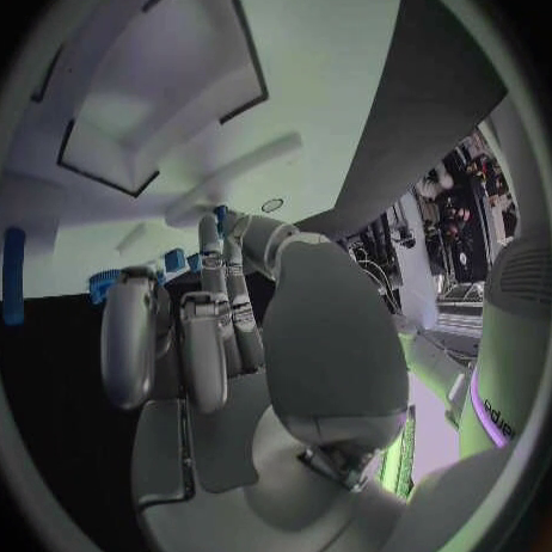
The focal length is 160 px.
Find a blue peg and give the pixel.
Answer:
(13, 275)

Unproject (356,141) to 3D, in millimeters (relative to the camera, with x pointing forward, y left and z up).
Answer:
(102, -65, 85)

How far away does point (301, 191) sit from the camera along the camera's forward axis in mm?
153

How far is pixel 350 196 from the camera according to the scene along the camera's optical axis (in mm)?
215

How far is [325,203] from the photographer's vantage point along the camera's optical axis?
21.0 centimetres

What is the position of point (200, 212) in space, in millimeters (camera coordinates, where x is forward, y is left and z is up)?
(117, 61, 41)

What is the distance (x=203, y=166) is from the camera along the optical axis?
81 millimetres

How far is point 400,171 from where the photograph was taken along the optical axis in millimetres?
170

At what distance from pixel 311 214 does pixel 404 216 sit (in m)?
1.469

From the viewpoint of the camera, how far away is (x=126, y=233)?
9.6 cm

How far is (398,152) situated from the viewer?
128 mm

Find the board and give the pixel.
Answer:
(333, 65)

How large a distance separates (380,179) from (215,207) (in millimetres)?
216

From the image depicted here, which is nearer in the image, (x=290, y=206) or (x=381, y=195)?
(x=290, y=206)

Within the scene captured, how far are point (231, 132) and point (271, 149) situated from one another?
2.9cm

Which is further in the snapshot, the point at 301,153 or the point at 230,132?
the point at 301,153

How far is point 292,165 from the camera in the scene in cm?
10.7

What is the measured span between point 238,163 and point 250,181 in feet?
0.056

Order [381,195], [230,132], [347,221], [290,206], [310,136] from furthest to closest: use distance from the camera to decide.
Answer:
[347,221], [381,195], [290,206], [310,136], [230,132]
